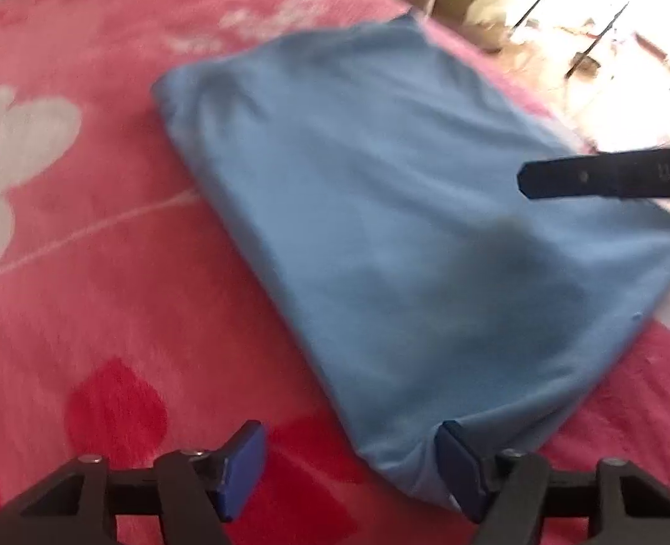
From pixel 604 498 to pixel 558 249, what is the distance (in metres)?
0.16

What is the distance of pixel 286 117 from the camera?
251 mm

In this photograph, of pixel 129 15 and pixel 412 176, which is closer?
pixel 412 176

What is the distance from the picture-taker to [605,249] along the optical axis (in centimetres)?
21.8

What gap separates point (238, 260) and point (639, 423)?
0.20 m

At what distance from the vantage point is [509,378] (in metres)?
0.18

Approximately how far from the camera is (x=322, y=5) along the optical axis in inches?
15.61

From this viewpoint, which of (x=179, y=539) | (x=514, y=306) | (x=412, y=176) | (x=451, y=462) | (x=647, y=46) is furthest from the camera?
(x=647, y=46)

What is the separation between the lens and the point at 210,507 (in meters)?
0.07

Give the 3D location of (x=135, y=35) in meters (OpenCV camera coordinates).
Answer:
(-0.177, -0.215, 0.351)

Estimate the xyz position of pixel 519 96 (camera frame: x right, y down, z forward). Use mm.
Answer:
(144, -142, 331)

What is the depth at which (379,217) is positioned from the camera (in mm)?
213

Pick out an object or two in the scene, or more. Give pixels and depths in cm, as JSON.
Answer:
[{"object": "pink flowered bedspread", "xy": [35, 332], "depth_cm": 18.1}, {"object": "light blue garment", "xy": [410, 219], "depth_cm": 21.4}]

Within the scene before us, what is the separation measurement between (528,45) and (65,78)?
195.0 centimetres

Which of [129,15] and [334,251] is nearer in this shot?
[334,251]

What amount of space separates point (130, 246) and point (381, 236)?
0.396 ft

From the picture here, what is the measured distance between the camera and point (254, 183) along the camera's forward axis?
215 millimetres

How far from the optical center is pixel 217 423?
16.5 centimetres
